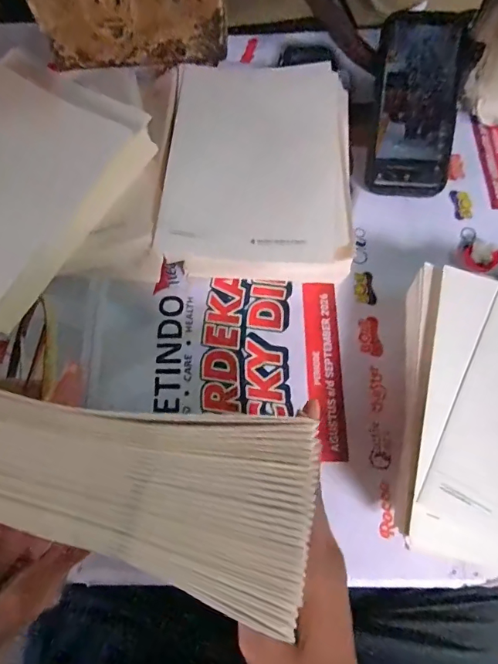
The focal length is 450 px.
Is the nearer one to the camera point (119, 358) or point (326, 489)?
point (326, 489)

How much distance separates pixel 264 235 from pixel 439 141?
0.222 m

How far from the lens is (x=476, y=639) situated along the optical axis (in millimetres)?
453

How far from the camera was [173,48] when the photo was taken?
301 millimetres

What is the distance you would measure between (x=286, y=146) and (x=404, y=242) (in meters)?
0.156

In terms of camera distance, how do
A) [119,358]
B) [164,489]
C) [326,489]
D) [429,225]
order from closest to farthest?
1. [164,489]
2. [326,489]
3. [119,358]
4. [429,225]

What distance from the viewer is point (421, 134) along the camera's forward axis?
47.0 centimetres

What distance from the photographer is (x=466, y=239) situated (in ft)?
1.550

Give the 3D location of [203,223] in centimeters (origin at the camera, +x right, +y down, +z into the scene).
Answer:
(-4.1, -9.7, 40.1)

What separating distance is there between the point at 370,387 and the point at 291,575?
26.7 centimetres

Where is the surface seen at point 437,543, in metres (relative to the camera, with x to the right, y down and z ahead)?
(0.155, 0.175, 0.369)

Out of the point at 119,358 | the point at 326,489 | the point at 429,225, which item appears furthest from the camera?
the point at 429,225

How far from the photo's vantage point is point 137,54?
0.305 m

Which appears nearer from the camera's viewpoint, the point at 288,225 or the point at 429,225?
the point at 288,225

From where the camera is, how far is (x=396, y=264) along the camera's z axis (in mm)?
463

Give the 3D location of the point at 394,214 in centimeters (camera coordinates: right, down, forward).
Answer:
(15.4, -12.5, 48.2)

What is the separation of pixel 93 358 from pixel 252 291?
17.0cm

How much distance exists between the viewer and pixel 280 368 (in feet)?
1.385

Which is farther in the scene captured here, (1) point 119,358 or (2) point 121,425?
(1) point 119,358

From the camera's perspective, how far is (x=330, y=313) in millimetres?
441

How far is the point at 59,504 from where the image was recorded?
0.594ft

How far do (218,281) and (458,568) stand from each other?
328 millimetres

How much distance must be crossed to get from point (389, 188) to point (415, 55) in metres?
0.126
